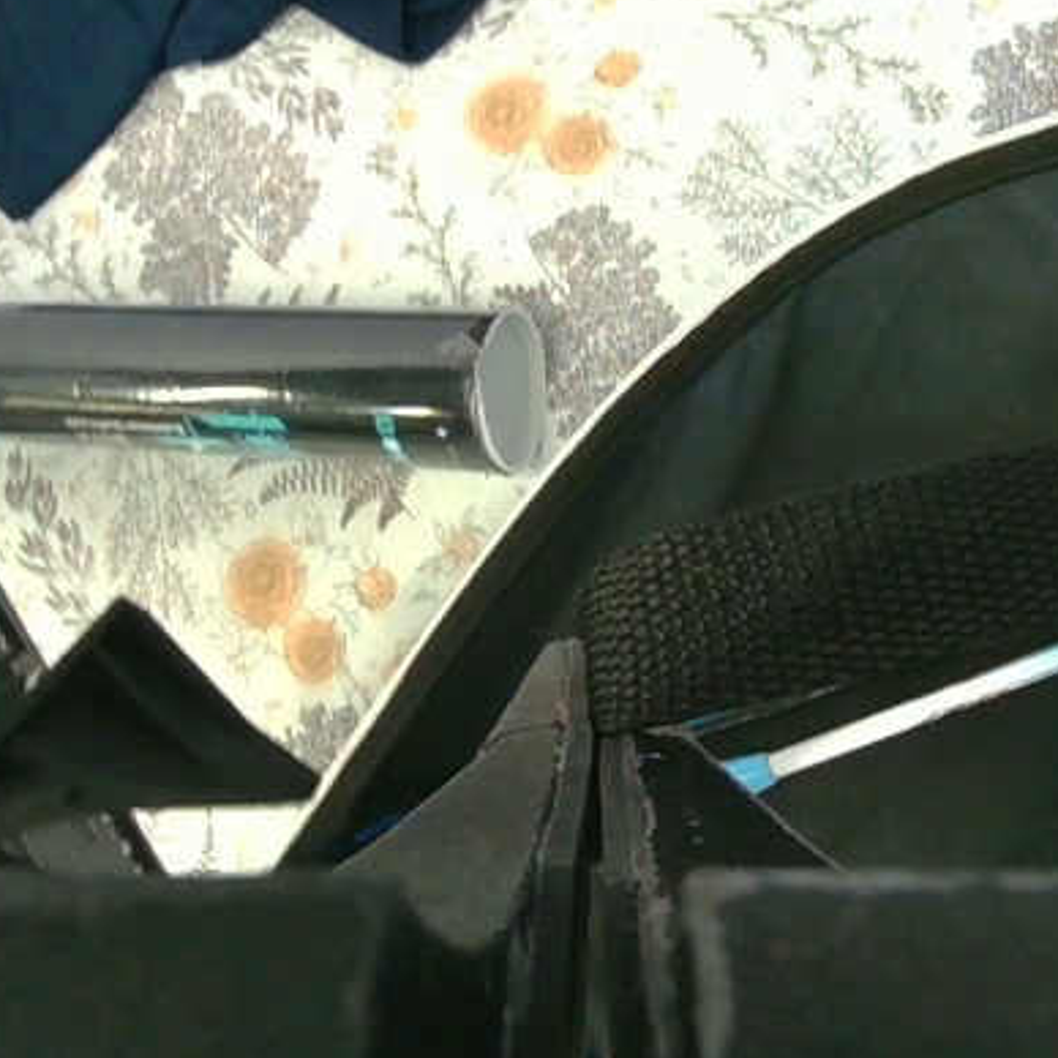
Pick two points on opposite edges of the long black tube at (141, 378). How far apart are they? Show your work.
Physical size: about 5.4 cm
Edges: (141, 438), (142, 310)
Apparent size = sqrt((142 - 141)^2 + (438 - 310)^2) = 128 px
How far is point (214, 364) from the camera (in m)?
0.476
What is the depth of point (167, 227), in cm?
58.4
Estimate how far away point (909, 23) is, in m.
0.481
